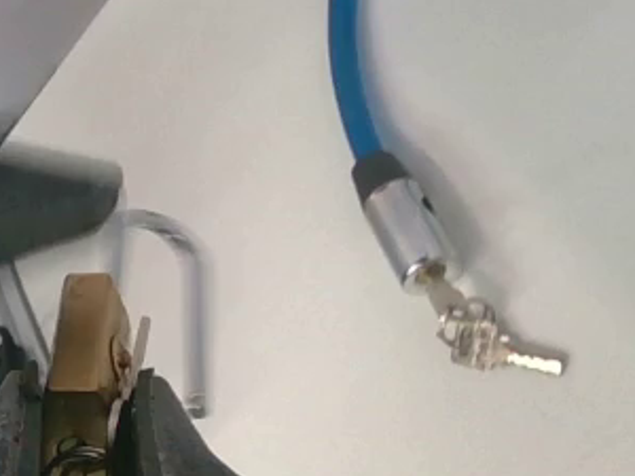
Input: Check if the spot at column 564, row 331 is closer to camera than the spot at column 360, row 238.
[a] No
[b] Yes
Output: b
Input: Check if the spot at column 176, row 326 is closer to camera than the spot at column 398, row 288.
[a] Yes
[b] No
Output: b
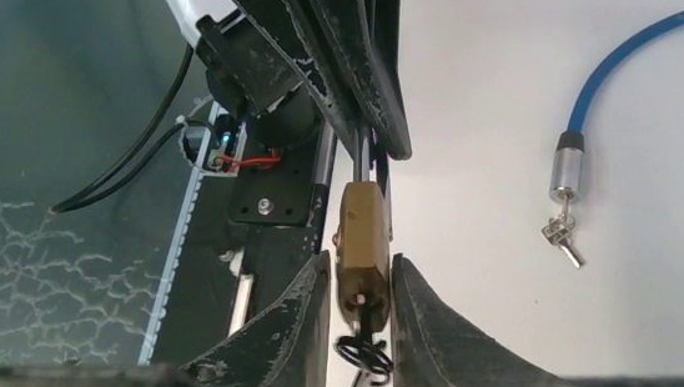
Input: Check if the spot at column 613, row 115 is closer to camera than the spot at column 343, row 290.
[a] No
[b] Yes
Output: a
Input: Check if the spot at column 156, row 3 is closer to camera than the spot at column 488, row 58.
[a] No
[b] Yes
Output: a
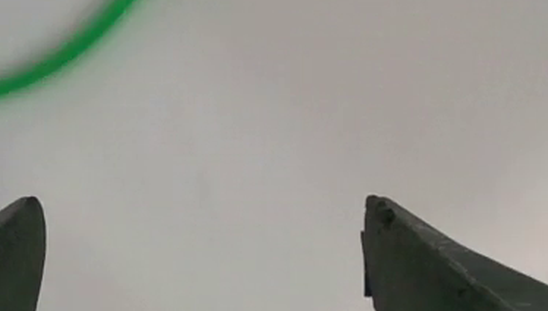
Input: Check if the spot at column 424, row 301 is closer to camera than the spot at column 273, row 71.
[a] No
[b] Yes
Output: b
